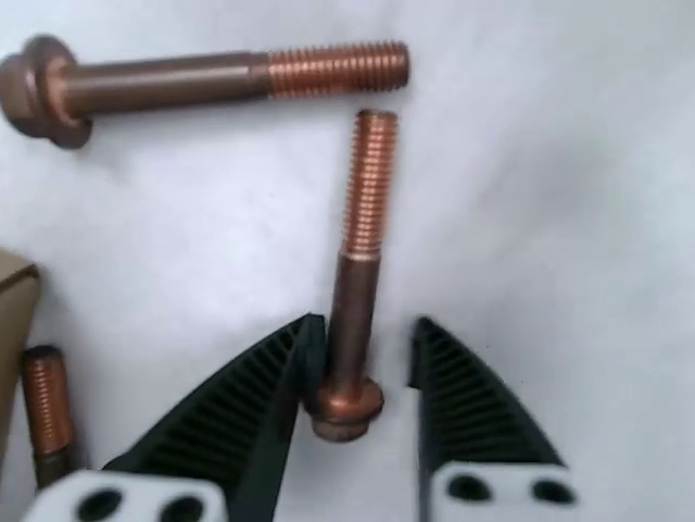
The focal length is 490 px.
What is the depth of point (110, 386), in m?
0.153
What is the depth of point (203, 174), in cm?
12.9
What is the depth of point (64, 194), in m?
0.132
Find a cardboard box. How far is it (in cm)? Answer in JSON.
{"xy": [17, 272], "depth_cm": 12.8}
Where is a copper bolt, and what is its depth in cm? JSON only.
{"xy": [349, 399], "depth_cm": 13.6}
